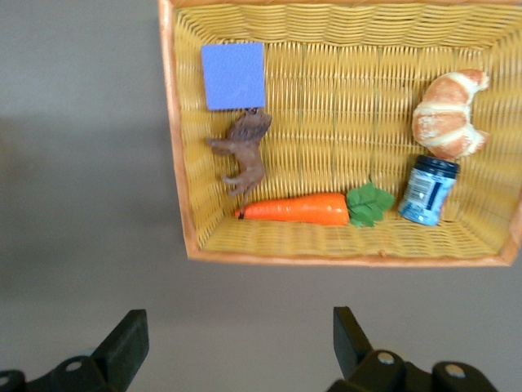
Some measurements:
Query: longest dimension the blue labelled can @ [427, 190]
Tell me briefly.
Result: 0.076m, roughly.
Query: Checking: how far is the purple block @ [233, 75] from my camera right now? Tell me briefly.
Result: About 0.309m from the camera.
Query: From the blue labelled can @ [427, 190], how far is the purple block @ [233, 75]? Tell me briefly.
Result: Straight line: 0.253m.
